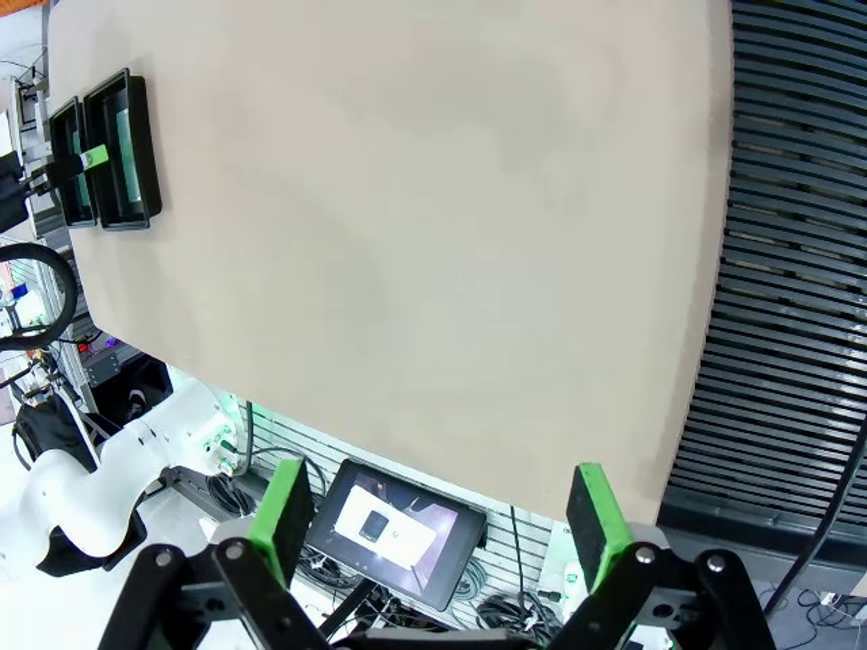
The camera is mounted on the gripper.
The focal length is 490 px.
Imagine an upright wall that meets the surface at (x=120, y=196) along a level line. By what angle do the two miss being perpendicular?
around 21°
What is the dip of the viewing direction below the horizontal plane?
around 52°
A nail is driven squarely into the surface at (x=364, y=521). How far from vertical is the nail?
around 57°
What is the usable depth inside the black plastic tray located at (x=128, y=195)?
around 2.6 cm
